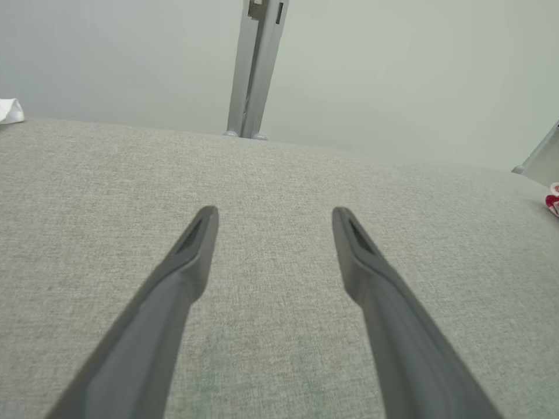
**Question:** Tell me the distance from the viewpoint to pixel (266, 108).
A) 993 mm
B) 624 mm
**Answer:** B

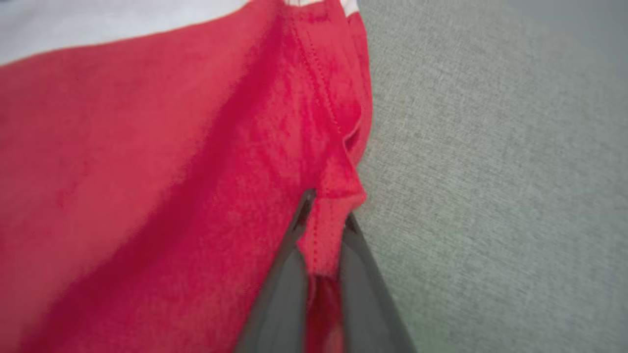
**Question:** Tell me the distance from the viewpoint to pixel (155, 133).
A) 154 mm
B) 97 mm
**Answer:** B

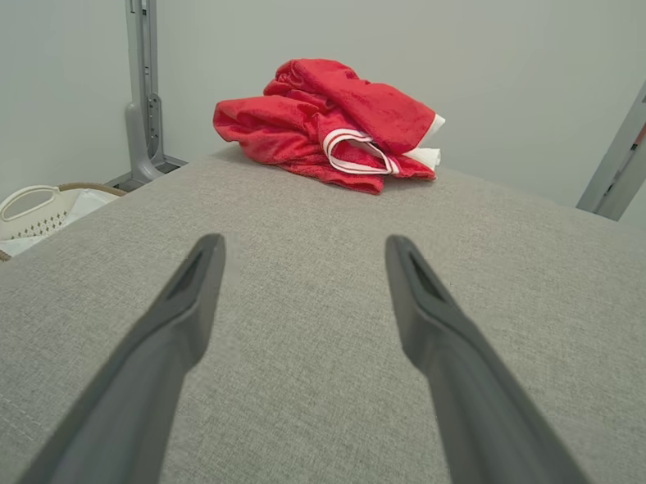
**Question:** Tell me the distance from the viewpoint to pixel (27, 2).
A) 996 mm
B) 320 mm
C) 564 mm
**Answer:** C

